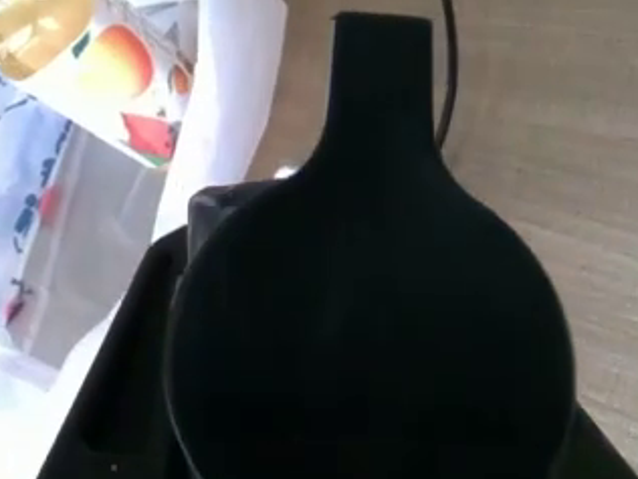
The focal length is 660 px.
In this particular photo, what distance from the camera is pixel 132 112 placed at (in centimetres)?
34.7

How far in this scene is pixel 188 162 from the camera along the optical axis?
320mm

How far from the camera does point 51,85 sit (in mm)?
309

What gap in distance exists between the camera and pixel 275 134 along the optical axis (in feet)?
1.243

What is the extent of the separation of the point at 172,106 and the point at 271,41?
6.8cm

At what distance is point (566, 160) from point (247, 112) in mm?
160

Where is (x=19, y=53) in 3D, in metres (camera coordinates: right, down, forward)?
(-0.137, -0.085, 0.291)

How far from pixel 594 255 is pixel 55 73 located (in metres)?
0.254

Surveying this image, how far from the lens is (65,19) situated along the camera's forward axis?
294 millimetres

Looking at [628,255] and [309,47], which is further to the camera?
[309,47]

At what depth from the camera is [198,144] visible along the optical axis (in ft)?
1.058

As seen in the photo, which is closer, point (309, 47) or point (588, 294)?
point (588, 294)

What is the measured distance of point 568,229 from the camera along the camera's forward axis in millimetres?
297

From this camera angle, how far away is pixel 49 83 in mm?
307

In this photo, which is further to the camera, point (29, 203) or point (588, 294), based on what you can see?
point (29, 203)

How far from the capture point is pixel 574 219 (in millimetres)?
298

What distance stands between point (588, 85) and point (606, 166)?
39 mm

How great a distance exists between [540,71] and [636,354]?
13.4cm

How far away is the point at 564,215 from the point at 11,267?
333mm

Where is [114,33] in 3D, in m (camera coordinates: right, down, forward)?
(-0.100, -0.100, 0.315)

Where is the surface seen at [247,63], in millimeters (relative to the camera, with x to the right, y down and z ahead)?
(-39, -93, 354)
